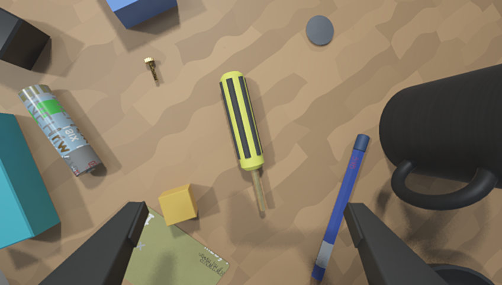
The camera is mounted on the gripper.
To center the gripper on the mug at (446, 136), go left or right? That's right.
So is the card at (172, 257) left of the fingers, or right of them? The answer is left.
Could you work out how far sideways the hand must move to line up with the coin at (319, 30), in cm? Best guess: 6.3 cm to the right.
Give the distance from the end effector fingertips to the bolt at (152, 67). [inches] My estimate: 5.1 in.
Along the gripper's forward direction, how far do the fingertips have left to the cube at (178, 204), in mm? Something like 28 mm.
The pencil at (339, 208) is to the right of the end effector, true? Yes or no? yes
